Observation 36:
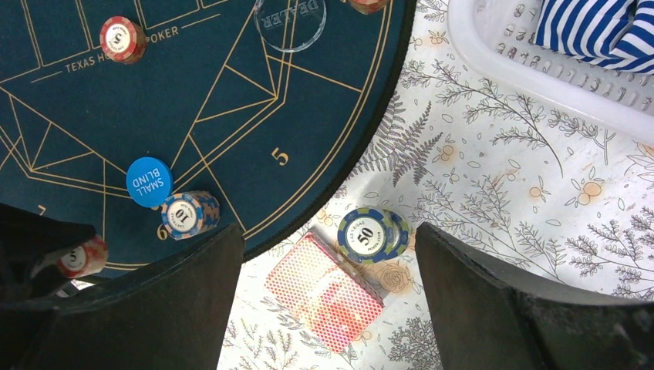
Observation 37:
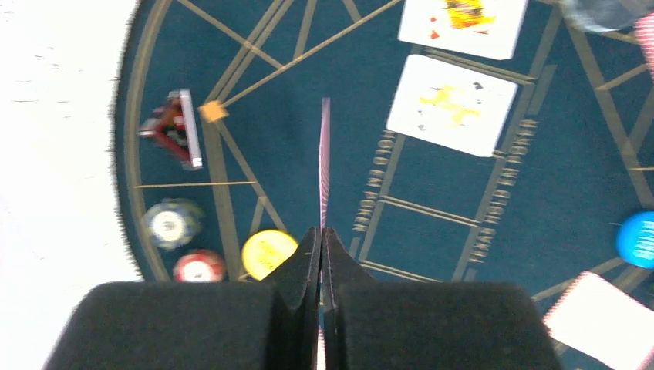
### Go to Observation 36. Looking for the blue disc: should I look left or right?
left

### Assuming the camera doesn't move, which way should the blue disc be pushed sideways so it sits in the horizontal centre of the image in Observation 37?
left

